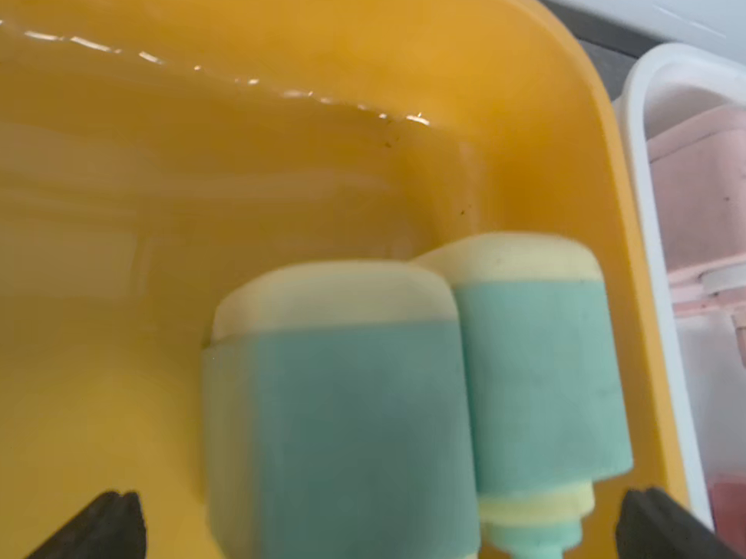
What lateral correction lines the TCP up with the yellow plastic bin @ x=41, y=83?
left: 0.113 m
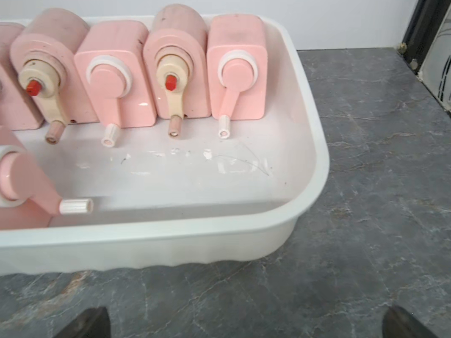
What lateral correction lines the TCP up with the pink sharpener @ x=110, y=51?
left: 0.113 m
